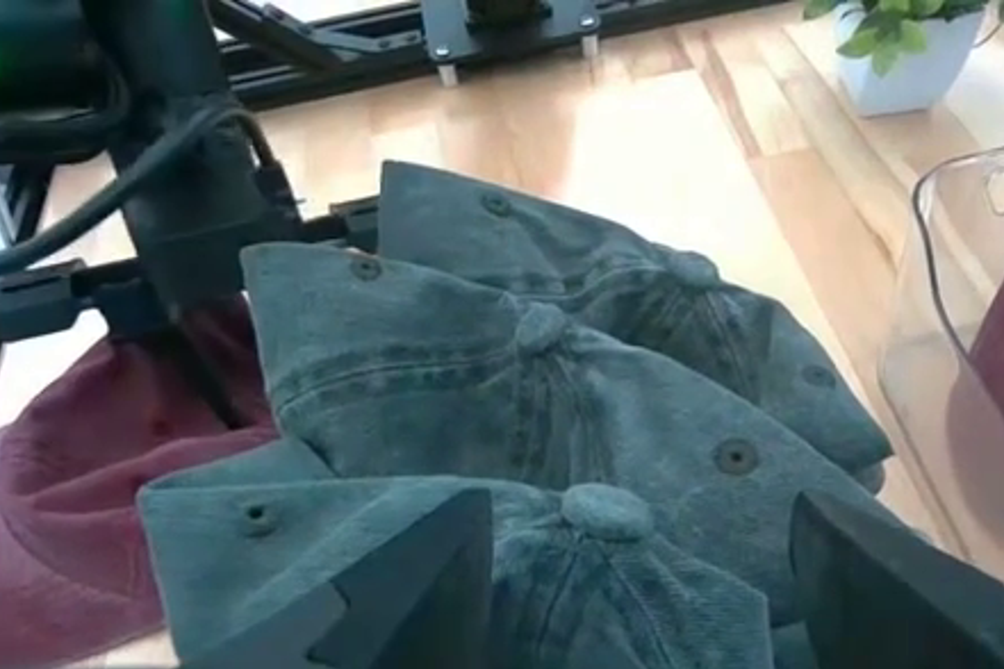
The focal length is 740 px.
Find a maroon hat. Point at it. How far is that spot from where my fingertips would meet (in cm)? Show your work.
Where the fingertips would meet: pixel (654, 537), depth ≈ 10.9 cm
Maroon hat: pixel (1, 565), depth ≈ 31.9 cm
Ahead = object depth - fingertip depth = 31.9 - 10.9 = 21.0 cm
Right of the fingertips ≈ -26.4 cm
Down from the fingertips ≈ 4.9 cm
Total distance = √(ahead² + right² + down²) = √(21.0² + (-26.4)² + 4.9²) = 34.1 cm
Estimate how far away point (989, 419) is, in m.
0.336
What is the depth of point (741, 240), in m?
0.433
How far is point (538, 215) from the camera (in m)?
0.244
